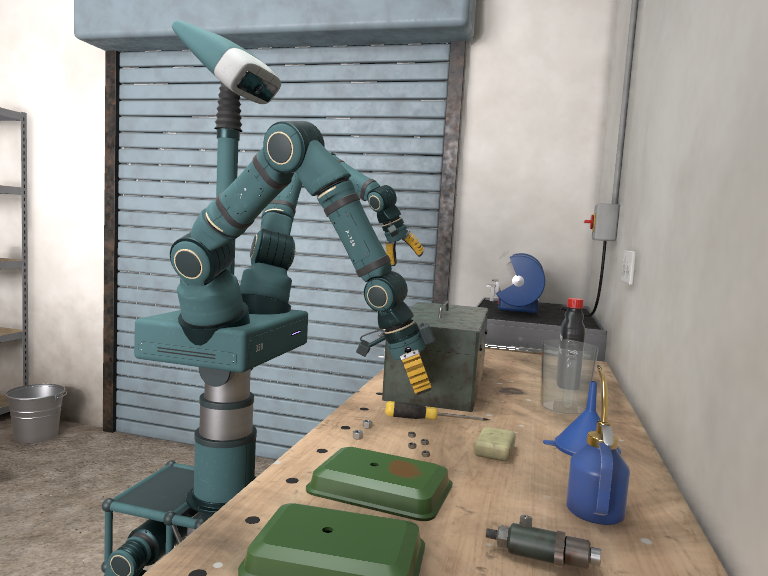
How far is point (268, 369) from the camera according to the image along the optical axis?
295.2 centimetres

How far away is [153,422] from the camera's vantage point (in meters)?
3.170

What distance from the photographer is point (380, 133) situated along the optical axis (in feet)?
8.825

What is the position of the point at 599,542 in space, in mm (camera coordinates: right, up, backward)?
(271, -320, -707)

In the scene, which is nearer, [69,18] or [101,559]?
[101,559]

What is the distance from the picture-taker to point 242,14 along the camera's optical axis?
8.484 ft

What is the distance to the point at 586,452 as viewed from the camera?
770mm

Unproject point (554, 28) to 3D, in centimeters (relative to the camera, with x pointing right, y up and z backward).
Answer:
(75.2, 114.4, -247.6)

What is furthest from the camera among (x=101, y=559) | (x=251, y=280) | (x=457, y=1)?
(x=457, y=1)

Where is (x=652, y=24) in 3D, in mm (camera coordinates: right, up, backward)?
(716, 703, -1499)

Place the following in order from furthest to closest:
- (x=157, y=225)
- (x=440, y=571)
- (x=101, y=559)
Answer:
(x=157, y=225) → (x=101, y=559) → (x=440, y=571)

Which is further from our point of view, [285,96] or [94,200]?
[94,200]

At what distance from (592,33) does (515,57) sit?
333 millimetres

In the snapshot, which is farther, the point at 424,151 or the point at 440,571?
the point at 424,151

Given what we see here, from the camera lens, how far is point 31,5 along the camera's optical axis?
317.9 centimetres

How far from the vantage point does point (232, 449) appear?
146.0cm

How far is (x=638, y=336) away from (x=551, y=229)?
51.12 inches

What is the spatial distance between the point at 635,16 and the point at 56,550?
8.976 ft

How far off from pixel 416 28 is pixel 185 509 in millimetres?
2050

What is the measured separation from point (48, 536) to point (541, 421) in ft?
6.655

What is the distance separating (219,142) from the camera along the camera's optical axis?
4.704 ft

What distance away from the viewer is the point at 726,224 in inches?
30.51

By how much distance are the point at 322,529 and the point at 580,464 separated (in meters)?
0.361
